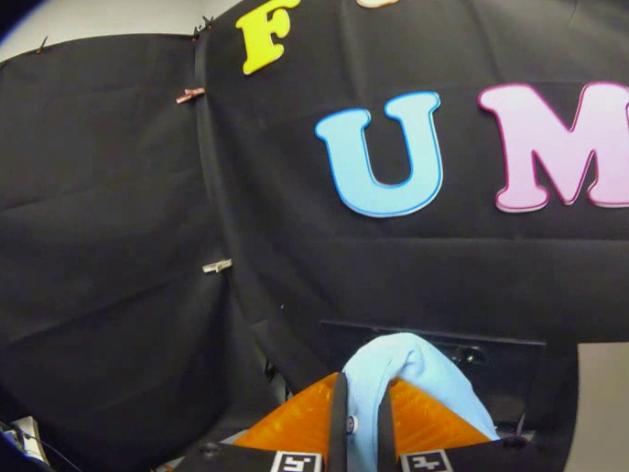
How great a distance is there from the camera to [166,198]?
35.99 inches

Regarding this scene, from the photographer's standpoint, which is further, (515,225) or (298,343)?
(298,343)

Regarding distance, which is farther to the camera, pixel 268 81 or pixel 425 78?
pixel 268 81

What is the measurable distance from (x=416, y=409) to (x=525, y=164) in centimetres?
61.5

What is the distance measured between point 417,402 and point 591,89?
0.713 metres

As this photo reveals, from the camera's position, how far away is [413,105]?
0.597 m

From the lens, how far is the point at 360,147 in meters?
0.706

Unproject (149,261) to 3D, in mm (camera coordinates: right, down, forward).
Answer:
(-535, 86, 860)

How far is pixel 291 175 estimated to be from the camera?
2.792ft

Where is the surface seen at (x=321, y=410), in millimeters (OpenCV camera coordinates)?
(0, 79, 101)

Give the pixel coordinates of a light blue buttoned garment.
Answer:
(402, 368)

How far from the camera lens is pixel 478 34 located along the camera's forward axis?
0.445 m

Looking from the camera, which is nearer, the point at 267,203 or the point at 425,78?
the point at 425,78

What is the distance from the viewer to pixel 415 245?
0.691 metres

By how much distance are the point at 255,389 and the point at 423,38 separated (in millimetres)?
1487

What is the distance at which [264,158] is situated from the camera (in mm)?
896

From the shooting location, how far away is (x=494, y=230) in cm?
57.0

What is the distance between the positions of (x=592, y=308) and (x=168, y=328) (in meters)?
1.223
